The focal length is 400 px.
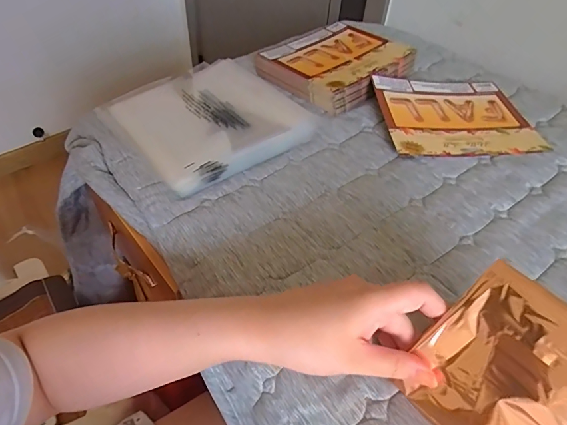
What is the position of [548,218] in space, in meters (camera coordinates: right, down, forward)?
(0.279, 0.006, 0.458)

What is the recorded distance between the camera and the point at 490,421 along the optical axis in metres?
0.281

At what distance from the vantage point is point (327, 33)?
701mm

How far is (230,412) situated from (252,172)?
10.64 inches

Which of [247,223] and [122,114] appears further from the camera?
[122,114]

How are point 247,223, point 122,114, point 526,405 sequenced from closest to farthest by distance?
point 526,405 < point 247,223 < point 122,114

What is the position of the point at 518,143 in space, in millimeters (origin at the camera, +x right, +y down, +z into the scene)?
(297, -88, 546)

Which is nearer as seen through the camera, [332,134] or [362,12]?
[332,134]

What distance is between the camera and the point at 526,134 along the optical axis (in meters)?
0.557

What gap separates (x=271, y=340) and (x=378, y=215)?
212 millimetres

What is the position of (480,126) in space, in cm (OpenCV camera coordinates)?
(26.2, -11.6, 56.8)

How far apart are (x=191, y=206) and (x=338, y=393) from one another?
0.801ft

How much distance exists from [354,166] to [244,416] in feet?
1.031

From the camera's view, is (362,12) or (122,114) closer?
(122,114)

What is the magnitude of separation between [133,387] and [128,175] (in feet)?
0.811

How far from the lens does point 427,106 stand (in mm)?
588

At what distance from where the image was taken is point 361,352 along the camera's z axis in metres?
0.288

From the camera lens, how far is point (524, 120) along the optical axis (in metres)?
0.582

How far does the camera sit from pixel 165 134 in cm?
51.7

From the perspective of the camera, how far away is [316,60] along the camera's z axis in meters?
0.638

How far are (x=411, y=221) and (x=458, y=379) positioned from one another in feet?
0.611

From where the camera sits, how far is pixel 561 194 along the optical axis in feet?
1.588

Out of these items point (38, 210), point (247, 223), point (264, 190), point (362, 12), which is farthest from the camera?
point (38, 210)
